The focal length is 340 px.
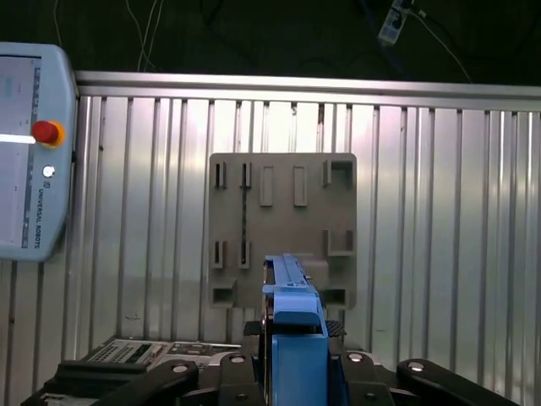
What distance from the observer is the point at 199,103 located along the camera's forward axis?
19.26 inches

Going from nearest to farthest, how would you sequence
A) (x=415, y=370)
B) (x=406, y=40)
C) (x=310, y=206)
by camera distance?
(x=415, y=370), (x=310, y=206), (x=406, y=40)

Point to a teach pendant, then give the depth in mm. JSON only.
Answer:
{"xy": [25, 169], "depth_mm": 455}

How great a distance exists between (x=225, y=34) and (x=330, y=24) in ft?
1.377

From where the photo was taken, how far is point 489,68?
131.3cm

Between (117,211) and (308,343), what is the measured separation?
43.6 centimetres

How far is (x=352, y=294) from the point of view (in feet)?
1.536

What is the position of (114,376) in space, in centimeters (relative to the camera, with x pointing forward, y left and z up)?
(33.7, 15.6, -17.3)

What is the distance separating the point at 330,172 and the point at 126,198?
0.295 meters

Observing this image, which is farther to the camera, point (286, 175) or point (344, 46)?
point (344, 46)

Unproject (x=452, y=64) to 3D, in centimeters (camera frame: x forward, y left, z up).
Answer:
(131.2, -72.8, 56.1)

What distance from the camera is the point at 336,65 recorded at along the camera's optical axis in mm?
1319

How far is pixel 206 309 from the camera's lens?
48.0 centimetres

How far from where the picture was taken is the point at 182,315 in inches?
18.95

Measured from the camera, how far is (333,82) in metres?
0.486

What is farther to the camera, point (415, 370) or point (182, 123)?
point (182, 123)

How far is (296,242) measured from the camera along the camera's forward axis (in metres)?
0.472

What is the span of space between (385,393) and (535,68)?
1704mm
